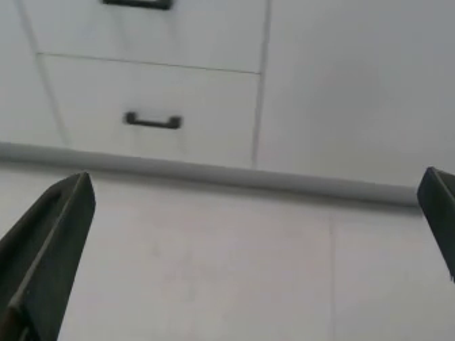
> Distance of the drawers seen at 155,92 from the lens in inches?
29.7
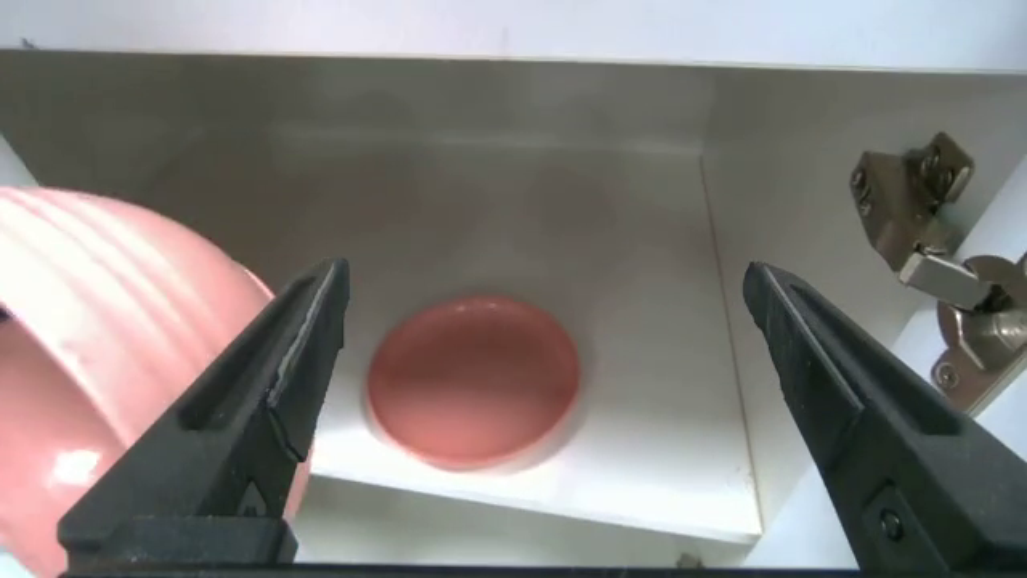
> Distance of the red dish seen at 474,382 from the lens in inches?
16.9
